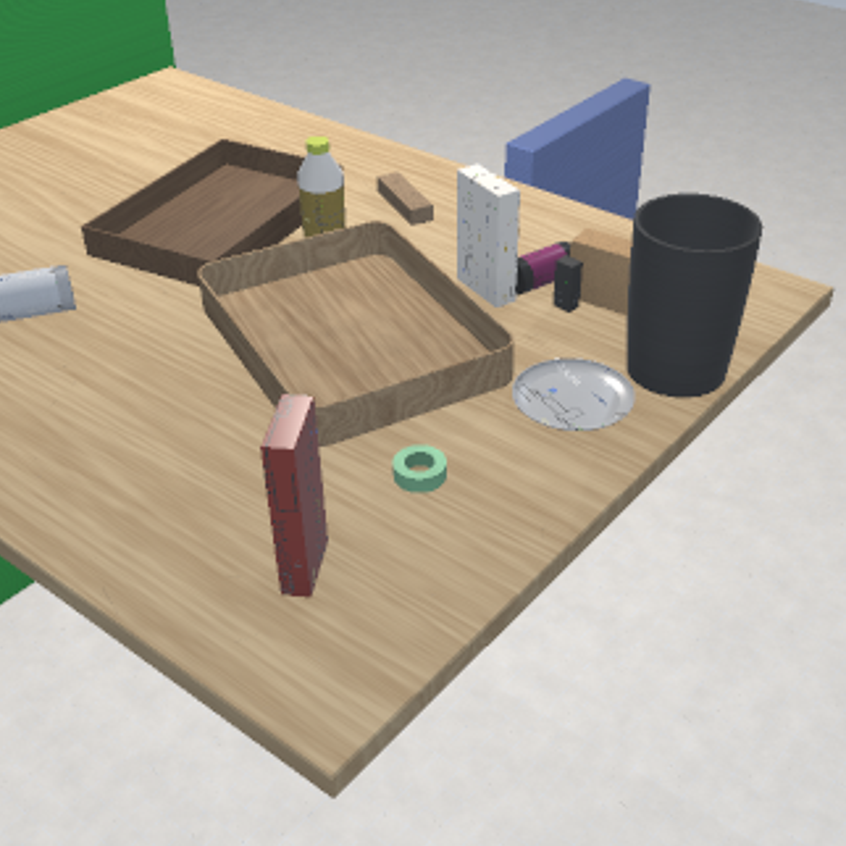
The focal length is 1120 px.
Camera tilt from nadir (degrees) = 53
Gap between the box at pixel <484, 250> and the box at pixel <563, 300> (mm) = 48
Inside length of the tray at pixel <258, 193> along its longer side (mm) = 316
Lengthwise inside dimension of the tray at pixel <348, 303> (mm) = 346
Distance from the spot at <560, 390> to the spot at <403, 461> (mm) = 230
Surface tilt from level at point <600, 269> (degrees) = 90
